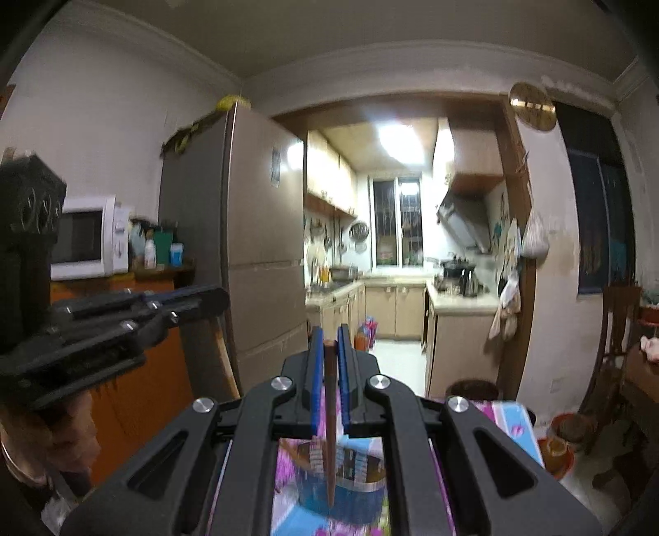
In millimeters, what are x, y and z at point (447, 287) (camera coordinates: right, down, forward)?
(995, 129, 1998)

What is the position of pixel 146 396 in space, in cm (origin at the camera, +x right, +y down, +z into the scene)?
(-72.6, 48.6, 69.8)

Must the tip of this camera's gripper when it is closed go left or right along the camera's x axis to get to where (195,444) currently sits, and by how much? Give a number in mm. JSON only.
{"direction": "left", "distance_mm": 37}

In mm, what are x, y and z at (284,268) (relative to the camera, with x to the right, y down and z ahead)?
(-228, -21, 1214)

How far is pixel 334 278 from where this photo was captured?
316.0 centimetres

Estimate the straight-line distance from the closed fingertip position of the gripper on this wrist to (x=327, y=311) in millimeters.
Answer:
1828

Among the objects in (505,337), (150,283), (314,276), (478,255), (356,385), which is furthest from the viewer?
(314,276)

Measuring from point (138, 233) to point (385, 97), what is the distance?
4.984ft

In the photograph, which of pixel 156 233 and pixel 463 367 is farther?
pixel 463 367

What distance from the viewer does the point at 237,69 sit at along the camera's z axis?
4.398 ft

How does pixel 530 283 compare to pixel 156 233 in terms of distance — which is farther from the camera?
pixel 530 283

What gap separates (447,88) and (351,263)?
2721 millimetres

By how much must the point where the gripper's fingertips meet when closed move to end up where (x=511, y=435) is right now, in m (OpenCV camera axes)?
(0.423, 0.347, 0.257)

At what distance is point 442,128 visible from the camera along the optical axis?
167.5 centimetres

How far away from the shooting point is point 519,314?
1.159 meters

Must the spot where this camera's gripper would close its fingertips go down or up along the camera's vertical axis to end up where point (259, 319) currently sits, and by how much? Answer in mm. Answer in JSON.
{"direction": "down", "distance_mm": 166}

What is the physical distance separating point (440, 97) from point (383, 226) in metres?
2.465

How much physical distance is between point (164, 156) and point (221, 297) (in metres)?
1.455

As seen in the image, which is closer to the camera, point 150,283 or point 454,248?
point 150,283

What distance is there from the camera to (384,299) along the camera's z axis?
3.107m

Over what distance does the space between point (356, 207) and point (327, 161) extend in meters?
1.177

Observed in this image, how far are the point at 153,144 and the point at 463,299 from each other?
2297mm

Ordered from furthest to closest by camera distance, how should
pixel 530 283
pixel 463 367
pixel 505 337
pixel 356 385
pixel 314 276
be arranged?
1. pixel 314 276
2. pixel 463 367
3. pixel 505 337
4. pixel 530 283
5. pixel 356 385

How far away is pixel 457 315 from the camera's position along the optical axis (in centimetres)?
148.8

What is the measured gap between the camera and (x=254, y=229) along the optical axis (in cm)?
101.0

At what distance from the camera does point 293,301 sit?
1.290 metres

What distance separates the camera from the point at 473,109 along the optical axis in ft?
3.919
